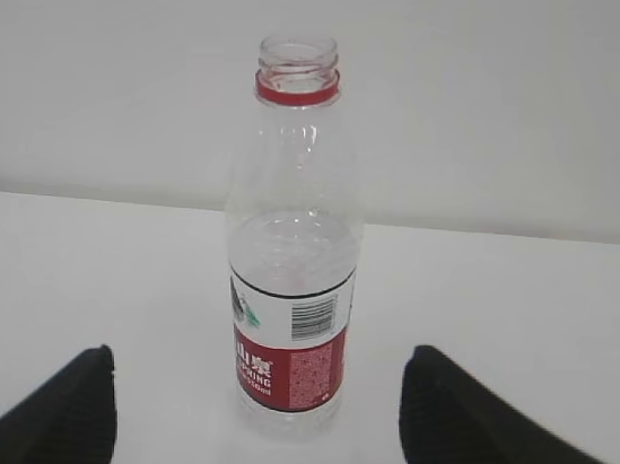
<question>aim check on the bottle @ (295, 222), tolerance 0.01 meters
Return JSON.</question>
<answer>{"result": false}</answer>
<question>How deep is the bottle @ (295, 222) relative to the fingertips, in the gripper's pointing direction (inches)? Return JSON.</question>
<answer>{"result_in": 4.6}</answer>
